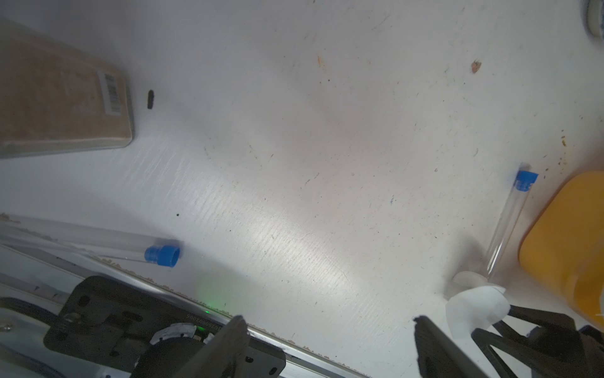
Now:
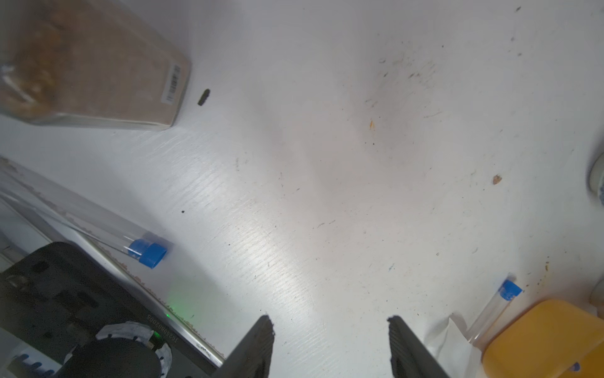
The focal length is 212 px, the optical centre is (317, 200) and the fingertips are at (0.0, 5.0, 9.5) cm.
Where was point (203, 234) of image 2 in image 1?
[203, 228]
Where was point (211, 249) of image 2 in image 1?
[216, 239]
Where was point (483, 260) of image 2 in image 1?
[487, 159]
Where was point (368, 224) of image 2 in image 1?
[353, 165]
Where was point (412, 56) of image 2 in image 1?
out of view
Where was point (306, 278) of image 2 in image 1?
[312, 238]
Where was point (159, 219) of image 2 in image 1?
[161, 228]
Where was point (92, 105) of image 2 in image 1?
[31, 128]
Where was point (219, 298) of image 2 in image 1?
[241, 281]
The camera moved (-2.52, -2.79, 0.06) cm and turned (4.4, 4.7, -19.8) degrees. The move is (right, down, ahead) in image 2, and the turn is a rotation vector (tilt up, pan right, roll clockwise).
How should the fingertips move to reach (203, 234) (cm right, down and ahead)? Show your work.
In image 1: (203, 228)
Lens distortion: small
Without the rotation = (203, 228) rotated by (-4.4, -4.7, 19.8) degrees = (173, 200)
Shift in y = 200 − 234 = -34 px
Pixels from centre = 200 − 200 = 0 px
Depth = (focal length × move down − pixels from centre × move ahead) ÷ shift = (212 × (-2.79) − 0 × 0.06) ÷ (-34) = (-591.48 − 0) ÷ (-34) = -591.48 ÷ (-34) = 17.4 cm
Right of the camera ≈ -9.5 cm
Down from the camera ≈ 2.6 cm
Offset = (right, down, depth) − fingertips = (-9.5, 2.6, 17.4) − (0.0, 5.0, 9.5) = (-9.5, -2.4, 7.9) cm
Would the fingertips close on that exact spot? no
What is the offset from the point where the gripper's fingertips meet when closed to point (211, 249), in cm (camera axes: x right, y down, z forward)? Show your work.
In image 1: (216, 239)
Lens distortion: small
Without the rotation = (216, 239) rotated by (-4.4, -4.7, 19.8) degrees = (182, 216)
Shift in y = 216 − 249 = -33 px
Pixels from centre = 216 − 200 = 16 px
Depth = (focal length × move down − pixels from centre × move ahead) ÷ shift = (212 × (-2.79) − 16 × 0.06) ÷ (-33) = (-591.48 − 0.96) ÷ (-33) = -592.44 ÷ (-33) = 18.0 cm
Right of the camera ≈ -9.1 cm
Down from the camera ≈ 3.9 cm
Offset = (right, down, depth) − fingertips = (-9.1, 3.9, 18.0) − (0.0, 5.0, 9.5) = (-9.1, -1.1, 8.5) cm
Would the fingertips close on that exact spot? no
